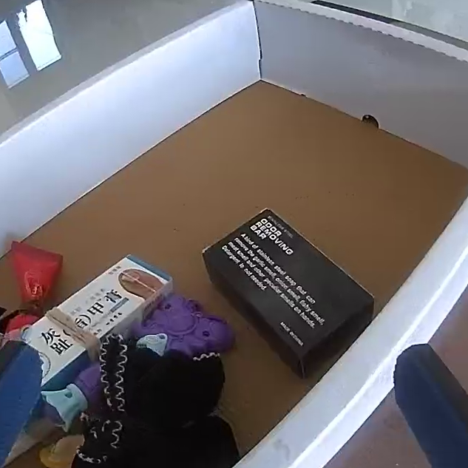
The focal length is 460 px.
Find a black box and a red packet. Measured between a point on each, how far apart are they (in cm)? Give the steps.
Black box: pixel (310, 310), depth ≈ 25.2 cm
Red packet: pixel (35, 267), depth ≈ 32.0 cm
Offset across the image ≈ 18.9 cm
Depth offset = 32.0 - 25.2 = 6.8 cm
Distance = √(offset across the image² + depth offset²) = √(18.9² + 6.8²) = 20.1 cm
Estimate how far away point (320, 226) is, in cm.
33.1
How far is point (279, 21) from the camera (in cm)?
41.2
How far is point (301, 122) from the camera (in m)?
0.418
